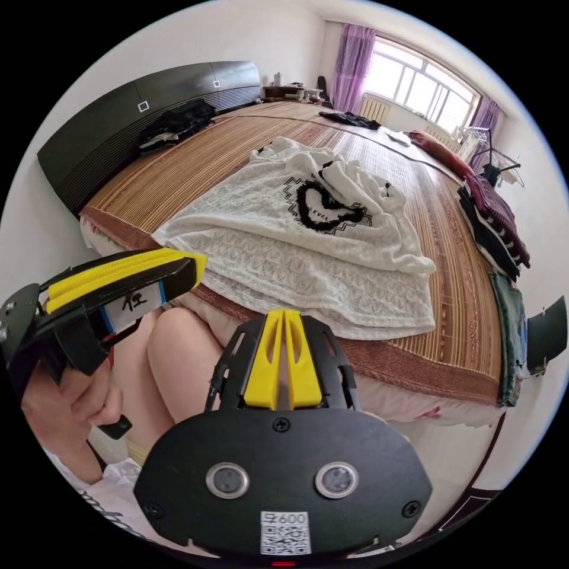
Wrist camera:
### More than 50 inches between the camera and point (410, 166)?
No

### Say which is more distant from the camera: point (383, 328) or point (319, 210).
Point (319, 210)

### Depth reading at point (307, 210)? Round it.
15 inches

### Work out how far point (159, 386) is from the camera's viewpoint. Round it.
8 inches

### How far are point (354, 352) and point (159, 386) from each other? Round it.
14 inches

### Camera distance of point (354, 352)? Round it.
11 inches

### Point (319, 210) to point (383, 328), how far? Round it.
12 inches

